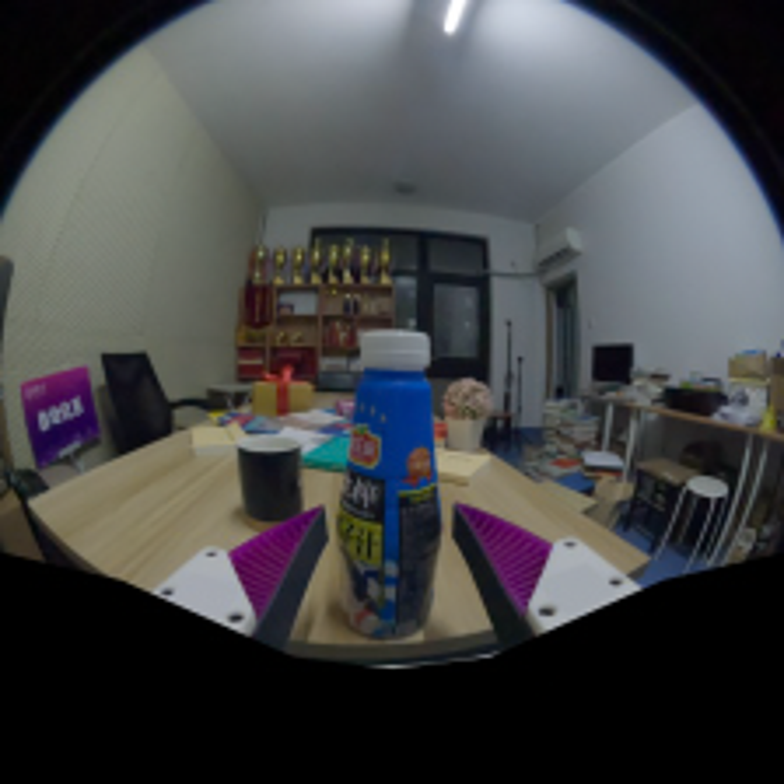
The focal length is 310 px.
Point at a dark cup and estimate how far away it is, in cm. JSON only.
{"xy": [271, 474], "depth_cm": 30.6}
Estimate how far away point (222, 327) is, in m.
2.834
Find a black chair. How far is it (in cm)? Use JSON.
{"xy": [141, 393], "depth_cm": 130.7}
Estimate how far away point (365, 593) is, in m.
0.159
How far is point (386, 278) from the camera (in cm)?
334.4
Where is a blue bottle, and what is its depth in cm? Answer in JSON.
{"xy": [390, 491], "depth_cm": 15.2}
